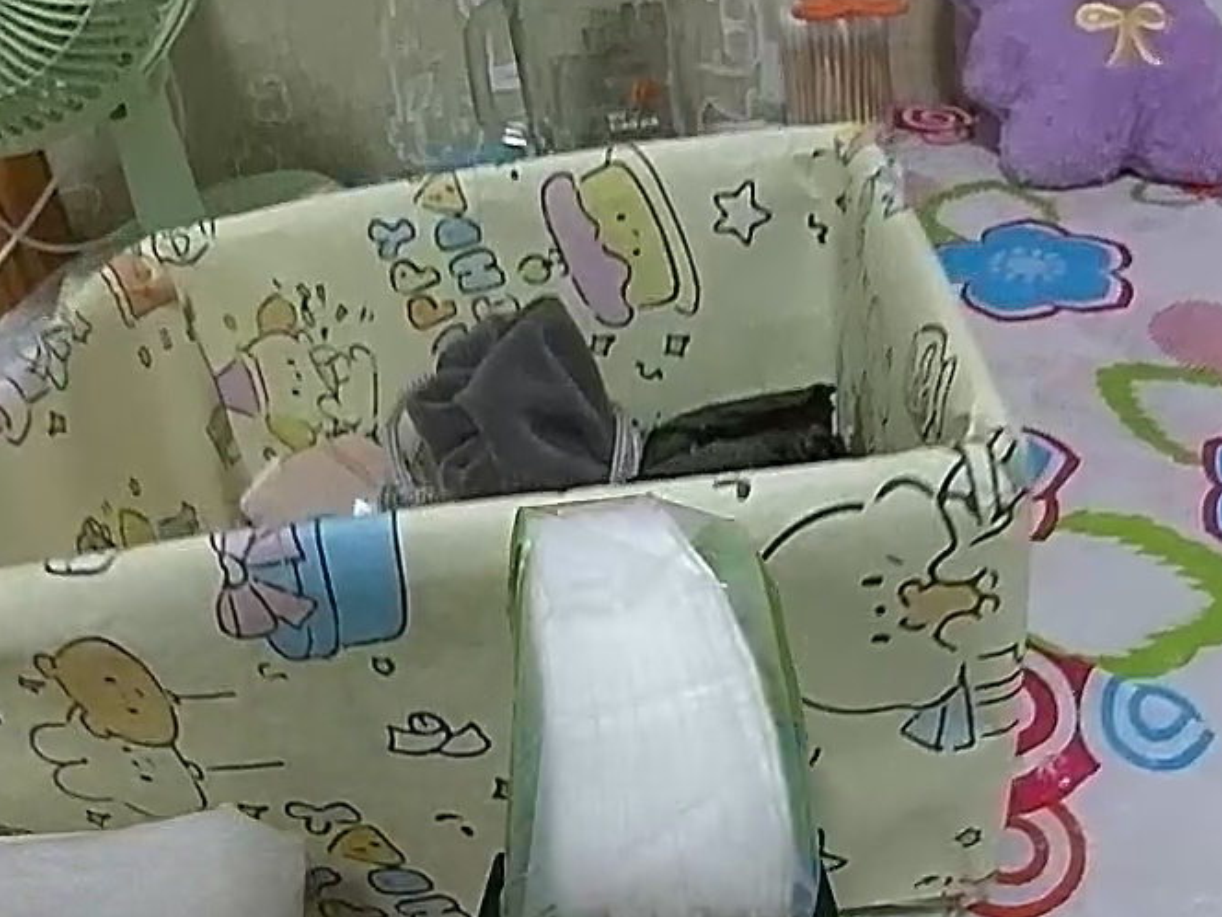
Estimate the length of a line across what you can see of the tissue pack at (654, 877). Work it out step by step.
Actual span ≈ 2.4 cm
Edges: (502, 872), (817, 883)
Span in the image = √((817 - 502)² + (883 - 872)²) = 315 px
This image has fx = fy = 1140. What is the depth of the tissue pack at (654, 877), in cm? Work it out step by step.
Depth = focal length × actual span / span in the image = 1140 × 2.4 / 315 = 8.7 cm
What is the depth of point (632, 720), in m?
0.092
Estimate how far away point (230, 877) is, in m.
0.149
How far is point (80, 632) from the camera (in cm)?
15.0
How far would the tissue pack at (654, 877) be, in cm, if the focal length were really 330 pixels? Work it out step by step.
Depth = focal length × actual span / span in the image = 330 × 2.4 / 315 = 2.5 cm
